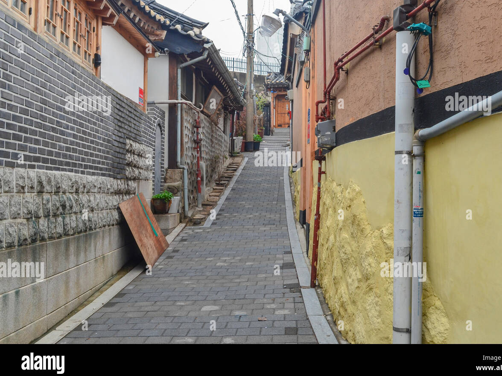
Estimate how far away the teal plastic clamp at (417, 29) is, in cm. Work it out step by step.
Edge pixels: (407, 27), (431, 32)
True size ≈ 18.1 cm
Size in pixels = √((431 - 407)² + (32 - 27)²) = 25 px
Focal length ≈ 400 px
Depth = focal length · true size / size in pixels = 400 · 18.1 / 25 = 289.6 cm
